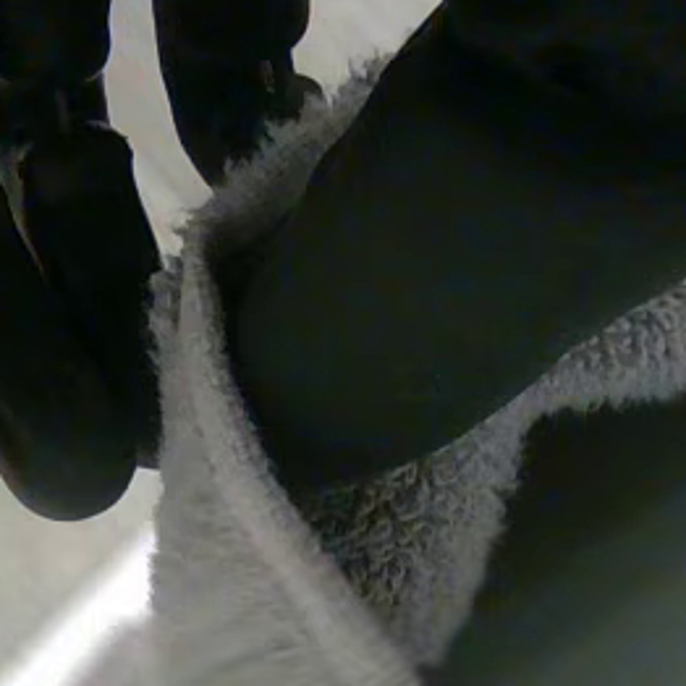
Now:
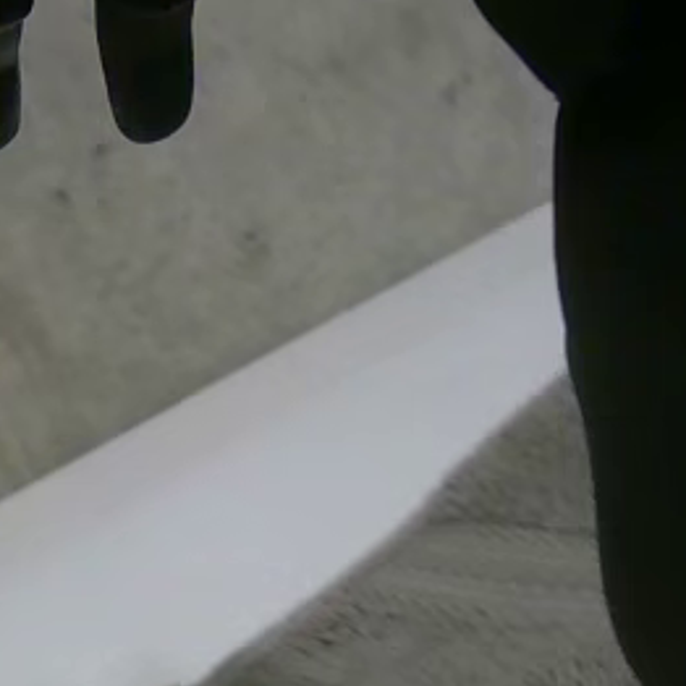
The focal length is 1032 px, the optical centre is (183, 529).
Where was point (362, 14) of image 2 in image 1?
out of view
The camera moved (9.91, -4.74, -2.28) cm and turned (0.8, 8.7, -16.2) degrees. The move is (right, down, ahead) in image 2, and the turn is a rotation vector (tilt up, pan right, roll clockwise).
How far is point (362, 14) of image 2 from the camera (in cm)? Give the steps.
In image 1: out of view, so can't triangulate
Depth ≈ 71.2 cm
